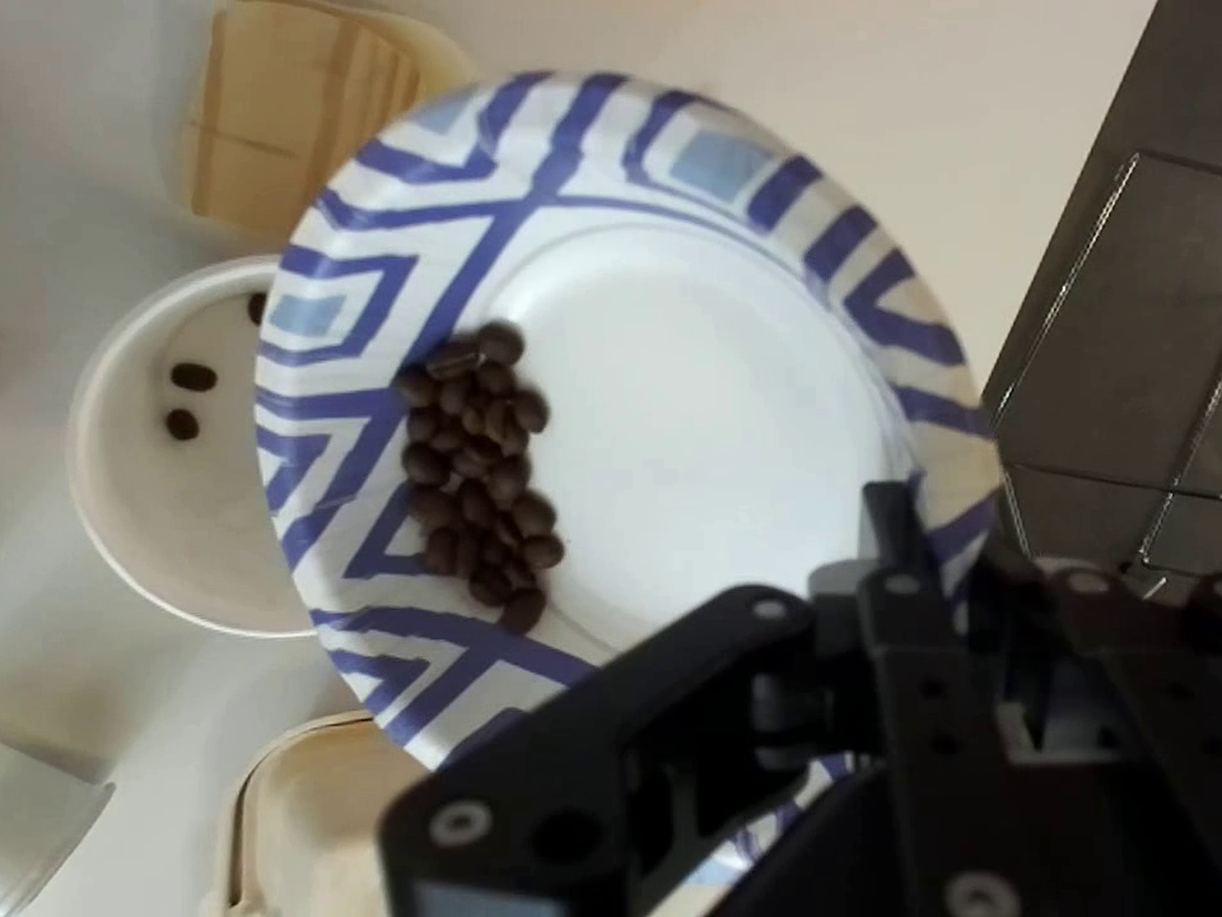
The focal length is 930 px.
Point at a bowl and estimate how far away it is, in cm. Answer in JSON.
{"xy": [696, 420], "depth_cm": 20.3}
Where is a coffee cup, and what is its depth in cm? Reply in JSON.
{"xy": [173, 498], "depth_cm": 25.5}
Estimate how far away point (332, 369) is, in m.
0.197
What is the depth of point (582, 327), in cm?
20.4
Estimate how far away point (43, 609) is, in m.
0.296
